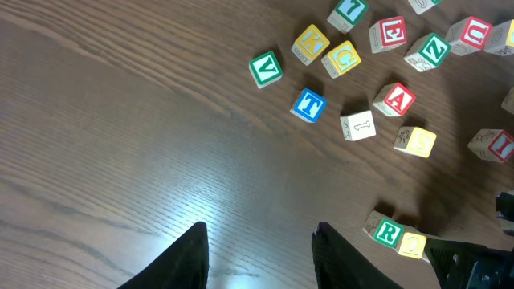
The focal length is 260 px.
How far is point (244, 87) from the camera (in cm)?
32.6
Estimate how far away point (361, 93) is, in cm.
33.1
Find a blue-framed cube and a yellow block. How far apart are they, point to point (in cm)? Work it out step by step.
Blue-framed cube: at (307, 108), depth: about 30.1 cm
Yellow block: at (413, 241), depth: about 31.9 cm
Offset in the image plane: about 20.9 cm
Depth offset = 31.9 - 30.1 = 1.8 cm
Straight-line distance = sqrt(offset in the image plane^2 + depth offset^2) = sqrt(20.9^2 + 1.8^2) = 21.0 cm
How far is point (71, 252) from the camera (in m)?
0.339
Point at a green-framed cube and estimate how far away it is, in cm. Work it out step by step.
Position in the image: (267, 72)
Opposite edges: (259, 56), (272, 83)
Size in the image = sqrt((272 - 259)^2 + (83 - 56)^2) = 30 px
Physical size: about 3.3 cm
Distance = focal length * physical size / size in the image = 260 * 3.3 / 30 = 28.6 cm
